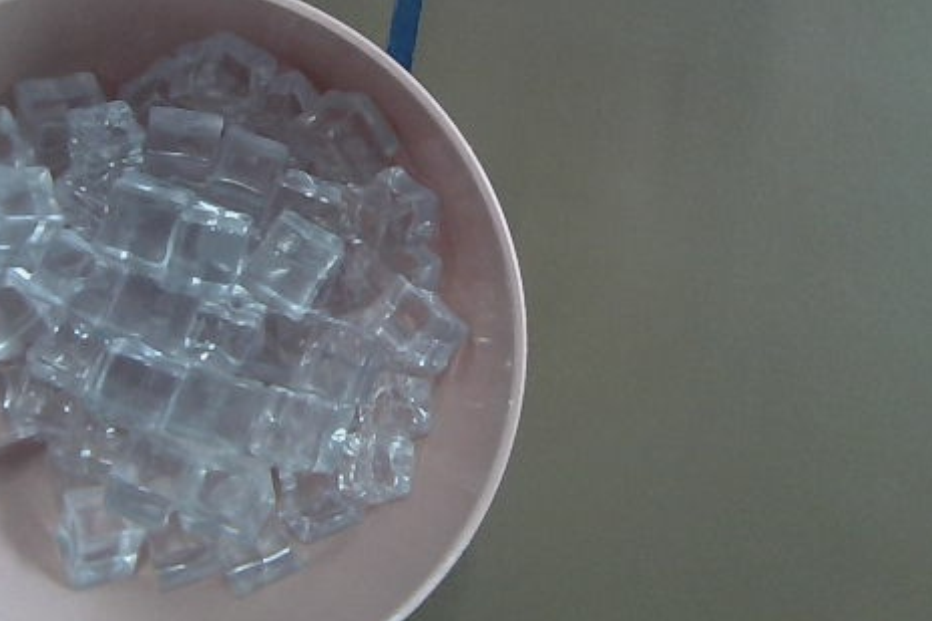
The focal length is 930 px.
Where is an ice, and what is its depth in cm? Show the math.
Location: (101, 545)
Edges: (89, 487), (111, 579)
Size in the image = √((111 − 89)² + (579 − 487)²) = 95 px
Real size ≈ 3.0 cm
Depth = focal length × real size ÷ size in the image = 930 × 3.0 ÷ 95 = 29.4 cm
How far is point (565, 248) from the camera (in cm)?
34.6
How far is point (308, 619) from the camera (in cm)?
27.6
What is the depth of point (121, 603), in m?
0.29
